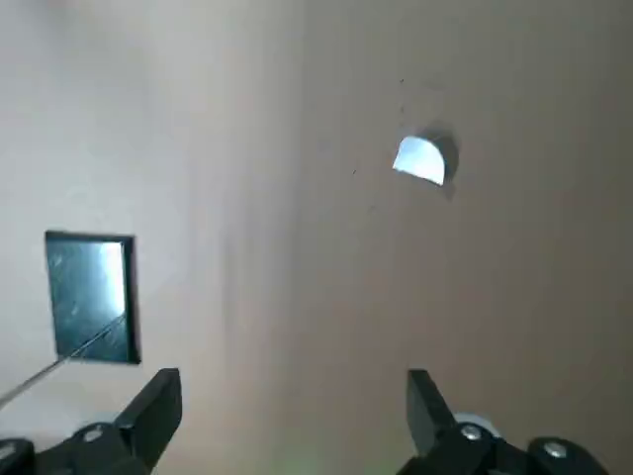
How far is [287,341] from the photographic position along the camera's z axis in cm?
58.6

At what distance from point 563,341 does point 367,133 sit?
1.374ft

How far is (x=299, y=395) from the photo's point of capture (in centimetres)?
60.5

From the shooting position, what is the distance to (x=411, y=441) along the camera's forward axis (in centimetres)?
61.0

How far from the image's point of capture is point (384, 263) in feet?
1.809

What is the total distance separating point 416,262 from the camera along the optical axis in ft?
1.798

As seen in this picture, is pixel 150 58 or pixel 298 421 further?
pixel 298 421

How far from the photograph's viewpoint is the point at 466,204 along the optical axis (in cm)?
52.7

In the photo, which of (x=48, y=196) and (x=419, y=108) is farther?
(x=48, y=196)

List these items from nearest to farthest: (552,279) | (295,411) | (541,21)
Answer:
(541,21)
(552,279)
(295,411)

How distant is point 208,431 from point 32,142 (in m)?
0.519

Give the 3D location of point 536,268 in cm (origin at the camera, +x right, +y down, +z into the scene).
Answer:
(31.0, 4.2, 53.9)

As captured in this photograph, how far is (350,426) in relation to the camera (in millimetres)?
611

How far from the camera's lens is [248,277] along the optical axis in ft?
1.865

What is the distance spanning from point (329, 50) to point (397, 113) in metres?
0.119

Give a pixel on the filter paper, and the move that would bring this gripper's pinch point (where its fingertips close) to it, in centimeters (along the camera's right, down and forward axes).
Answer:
[420, 159], offset (14.4, -15.9, 34.8)

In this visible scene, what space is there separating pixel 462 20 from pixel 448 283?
0.348 m

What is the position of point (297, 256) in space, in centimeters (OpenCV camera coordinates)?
(-3.0, 2.6, 55.7)
